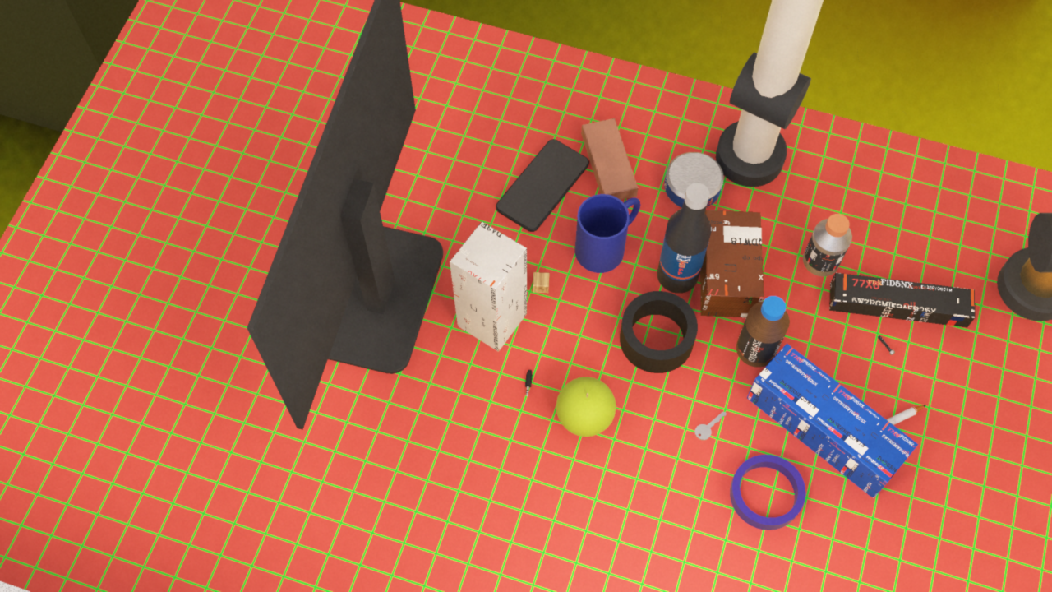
Query: Compute the norm of the vector from the bottle seen at (828, 246) to the phone seen at (542, 185).
A: 0.22 m
B: 0.83 m
C: 0.43 m
Result: C
Query: What is the distance between the camera and the phone seen at (542, 185)?
A: 3.63 m
B: 1.83 m
Result: B
Query: So how far away from us is the bottle seen at (828, 246) in this picture?
A: 1.21 m
B: 0.87 m
C: 2.38 m
D: 1.70 m
Result: D
Query: Is the key seen at (706, 428) more distant from the camera than 0.99 m?
A: Yes
B: No
Result: A
Query: Give the depth of the block seen at (609, 159) relative to the camera.
A: 7.04 m
B: 3.59 m
C: 1.83 m
Result: C
